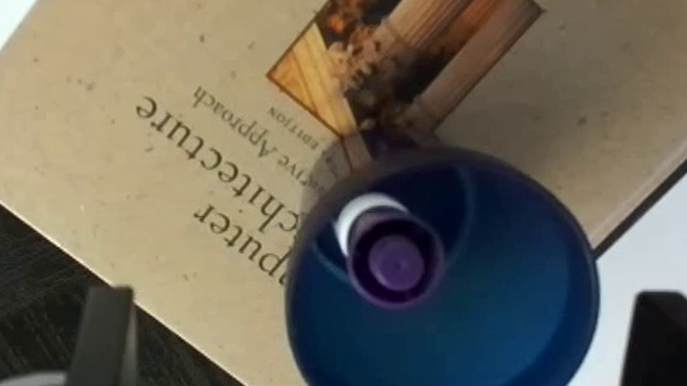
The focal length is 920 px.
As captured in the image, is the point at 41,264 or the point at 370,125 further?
the point at 41,264

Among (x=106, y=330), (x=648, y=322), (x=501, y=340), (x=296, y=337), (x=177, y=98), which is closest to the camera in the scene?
(x=106, y=330)

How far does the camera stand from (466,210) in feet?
0.808

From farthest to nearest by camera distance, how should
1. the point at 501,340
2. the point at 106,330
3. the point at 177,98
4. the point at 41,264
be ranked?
the point at 41,264, the point at 177,98, the point at 501,340, the point at 106,330

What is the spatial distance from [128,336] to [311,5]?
16.9 cm

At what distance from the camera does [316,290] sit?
22.7 centimetres

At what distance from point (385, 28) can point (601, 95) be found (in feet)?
0.233

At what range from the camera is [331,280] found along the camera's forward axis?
0.744 ft

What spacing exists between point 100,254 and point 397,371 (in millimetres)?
109

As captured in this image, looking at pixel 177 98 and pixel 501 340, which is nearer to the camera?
pixel 501 340

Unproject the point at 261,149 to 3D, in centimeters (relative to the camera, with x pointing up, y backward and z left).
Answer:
(1.4, -29.2, 2.6)

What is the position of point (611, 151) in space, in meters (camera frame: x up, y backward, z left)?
(0.013, -0.305, -0.083)

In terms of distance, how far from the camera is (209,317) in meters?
0.306

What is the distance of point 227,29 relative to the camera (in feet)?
0.920

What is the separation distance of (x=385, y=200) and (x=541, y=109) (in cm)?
10.8

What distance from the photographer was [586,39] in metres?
0.294

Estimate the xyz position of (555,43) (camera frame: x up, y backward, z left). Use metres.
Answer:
(0.045, -0.293, -0.063)

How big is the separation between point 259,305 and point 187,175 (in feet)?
0.167

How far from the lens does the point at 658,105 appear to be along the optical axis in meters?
0.303

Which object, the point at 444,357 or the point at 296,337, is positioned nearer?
the point at 296,337

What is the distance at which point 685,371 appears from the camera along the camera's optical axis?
0.150 m

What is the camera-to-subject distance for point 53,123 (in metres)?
0.281
